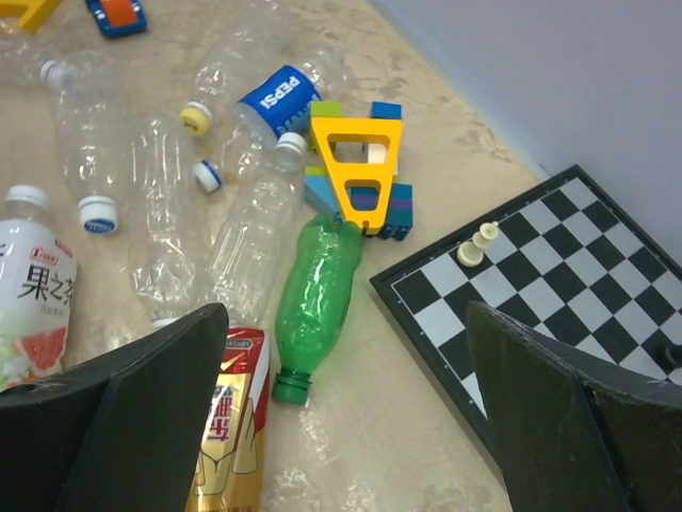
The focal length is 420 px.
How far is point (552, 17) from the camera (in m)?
0.453
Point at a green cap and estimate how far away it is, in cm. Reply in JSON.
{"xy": [292, 384], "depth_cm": 33.7}
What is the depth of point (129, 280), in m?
0.388
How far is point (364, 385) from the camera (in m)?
0.373
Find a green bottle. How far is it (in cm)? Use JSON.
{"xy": [315, 296], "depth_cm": 34.8}
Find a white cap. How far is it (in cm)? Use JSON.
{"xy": [98, 212], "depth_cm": 37.0}
